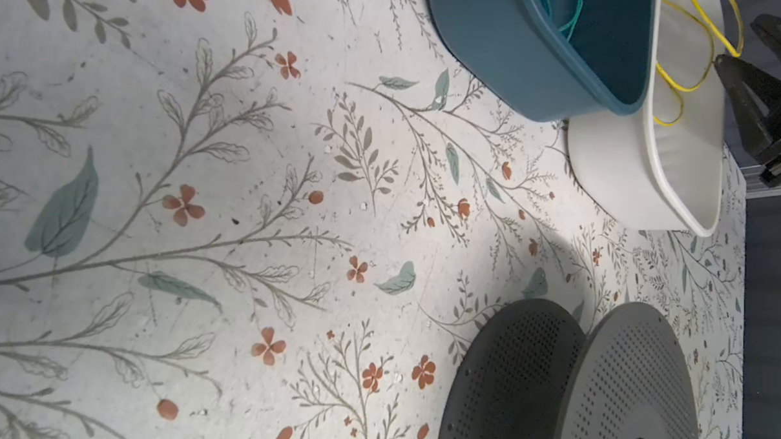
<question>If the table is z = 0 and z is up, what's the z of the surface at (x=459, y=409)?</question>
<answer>0.0 cm</answer>
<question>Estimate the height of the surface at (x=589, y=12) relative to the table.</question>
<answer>2.7 cm</answer>
